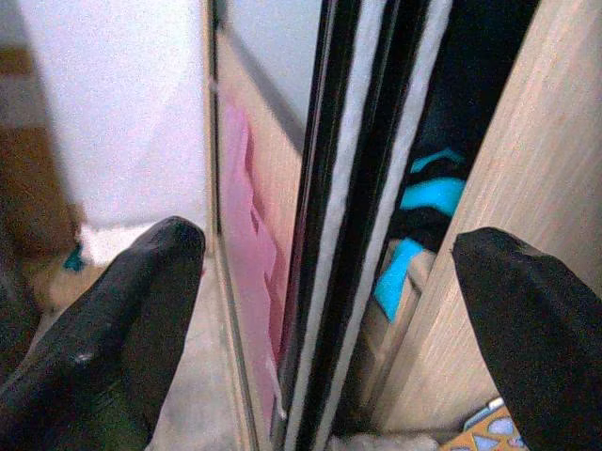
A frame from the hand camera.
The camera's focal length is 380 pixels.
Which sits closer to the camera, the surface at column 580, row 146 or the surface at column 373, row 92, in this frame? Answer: the surface at column 373, row 92
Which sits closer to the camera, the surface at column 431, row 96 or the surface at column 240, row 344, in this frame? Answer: the surface at column 431, row 96
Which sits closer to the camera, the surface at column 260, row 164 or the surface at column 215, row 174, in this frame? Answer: the surface at column 260, row 164
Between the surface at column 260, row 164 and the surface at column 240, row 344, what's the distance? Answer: 51.4 cm
